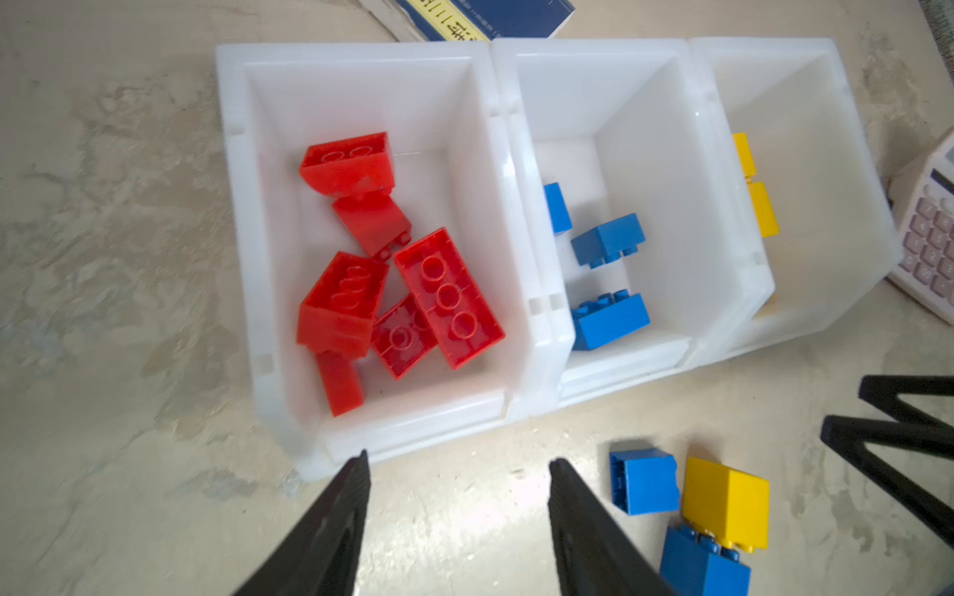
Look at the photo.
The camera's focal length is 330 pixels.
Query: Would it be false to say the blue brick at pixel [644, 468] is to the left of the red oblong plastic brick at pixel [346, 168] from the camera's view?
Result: yes
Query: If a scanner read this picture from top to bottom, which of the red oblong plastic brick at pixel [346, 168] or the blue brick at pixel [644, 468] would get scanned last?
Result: the blue brick
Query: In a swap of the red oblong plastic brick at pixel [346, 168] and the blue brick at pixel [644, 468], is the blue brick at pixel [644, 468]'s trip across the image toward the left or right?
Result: left
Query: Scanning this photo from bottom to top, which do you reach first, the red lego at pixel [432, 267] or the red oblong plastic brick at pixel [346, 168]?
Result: the red lego
